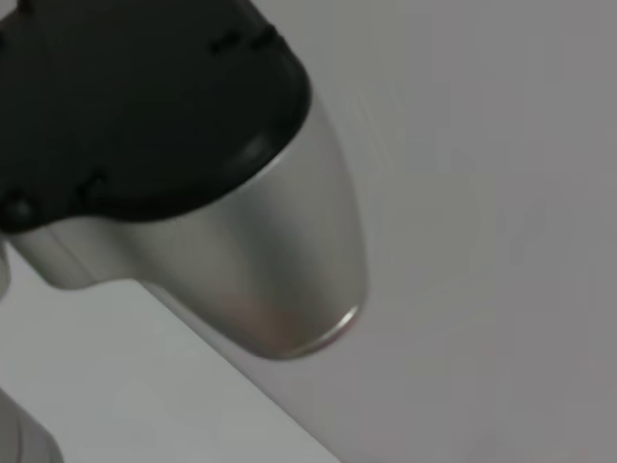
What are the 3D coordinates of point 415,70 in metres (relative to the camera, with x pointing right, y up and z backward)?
(0.055, 0.082, -0.442)

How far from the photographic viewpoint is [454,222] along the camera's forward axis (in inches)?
18.36

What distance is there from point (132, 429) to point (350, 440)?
14.2 cm

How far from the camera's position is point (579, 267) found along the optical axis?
1.408 feet

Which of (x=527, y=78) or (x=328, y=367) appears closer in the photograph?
(x=527, y=78)

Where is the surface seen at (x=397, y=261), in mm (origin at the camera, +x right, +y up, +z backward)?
(51, -17, -499)

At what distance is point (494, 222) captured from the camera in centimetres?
45.2

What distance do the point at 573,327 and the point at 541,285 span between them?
26 mm

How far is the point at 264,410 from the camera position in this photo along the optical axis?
58.5 cm

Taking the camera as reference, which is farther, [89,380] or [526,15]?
[89,380]

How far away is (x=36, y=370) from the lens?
519mm

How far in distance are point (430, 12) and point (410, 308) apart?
6.75 inches

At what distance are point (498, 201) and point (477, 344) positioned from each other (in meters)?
0.085

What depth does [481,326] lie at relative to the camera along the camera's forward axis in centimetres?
47.5

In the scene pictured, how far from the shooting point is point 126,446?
1.660ft

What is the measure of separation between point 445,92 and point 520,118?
0.041 m

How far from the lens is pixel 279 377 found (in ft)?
1.926

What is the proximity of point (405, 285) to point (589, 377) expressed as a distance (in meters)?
0.113

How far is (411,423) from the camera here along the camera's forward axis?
527 mm

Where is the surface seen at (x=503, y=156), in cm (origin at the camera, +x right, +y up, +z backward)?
(9.8, 3.8, -43.6)
